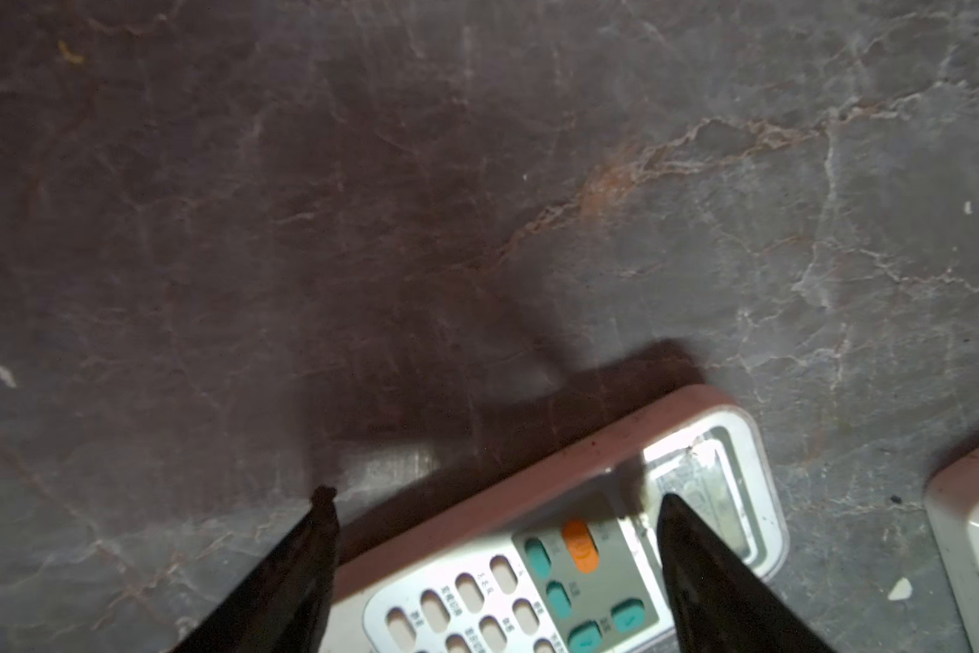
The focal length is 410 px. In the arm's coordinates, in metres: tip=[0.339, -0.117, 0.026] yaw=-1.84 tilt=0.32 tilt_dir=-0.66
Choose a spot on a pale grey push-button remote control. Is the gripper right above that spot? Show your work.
Pale grey push-button remote control: pixel (550, 568)
Where the gripper would land: (489, 497)
Error right in the image ~ 0.015 m
Error up in the image ~ -0.018 m
Image right, in the arm's axes = (cos(yaw), sin(yaw)) = (cos(-1.84), sin(-1.84)) = (-0.266, -0.964)
Image up, in the arm's axes = (-sin(yaw), cos(yaw)) = (0.964, -0.266)
Move = error right * image right + error up * image up = 0.015 * (-0.266, -0.964) + (-0.018) * (0.964, -0.266) = (-0.021, -0.010) m
Target = tip + move = (0.339, -0.117) + (-0.021, -0.010) = (0.318, -0.127) m
Length of the move = sqrt((-0.021)**2 + (-0.010)**2) = 0.023 m
Lined up (within 0.02 m)? 0.023 >= 0.02, so no
